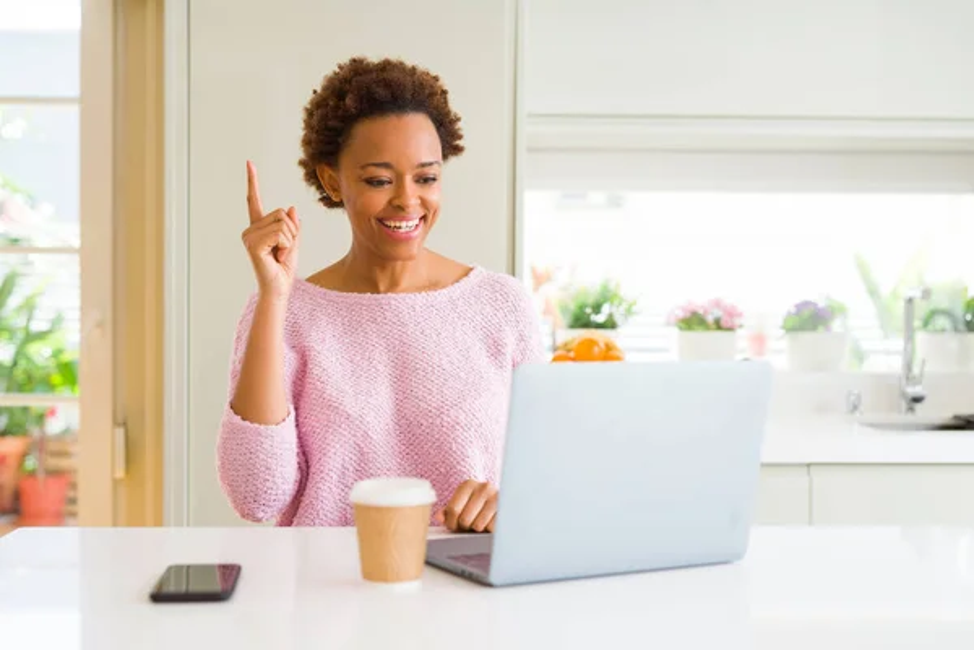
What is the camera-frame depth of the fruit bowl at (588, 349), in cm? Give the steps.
Edges: (553, 354), (624, 354)
True size across the line of sight: about 19.0 cm
Size in pixels = 624 - 553 = 71 px
Focal length: about 1220 px
Distance from the camera = focal length * true size / size in pixels = 1220 * 19.0 / 71 = 326.5 cm
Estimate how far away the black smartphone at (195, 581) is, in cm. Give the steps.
Edges: (154, 584), (237, 583)
True size across the line of sight: about 8.1 cm
Size in pixels = sqrt((237 - 154)^2 + (584 - 583)^2) = 83 px
Distance from the camera = focal length * true size / size in pixels = 1220 * 8.1 / 83 = 119.1 cm
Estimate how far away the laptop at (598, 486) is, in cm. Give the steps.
Edges: (428, 540), (748, 536)
True size across the line of sight: about 33.3 cm
Size in pixels = sqrt((748 - 428)^2 + (540 - 536)^2) = 320 px
Distance from the camera = focal length * true size / size in pixels = 1220 * 33.3 / 320 = 127.0 cm
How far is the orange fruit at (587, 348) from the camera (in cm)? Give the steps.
Edges: (574, 349), (604, 349)
True size across the line of sight: about 8.2 cm
Size in pixels = 604 - 574 = 30 px
Distance from the camera = focal length * true size / size in pixels = 1220 * 8.2 / 30 = 333.5 cm
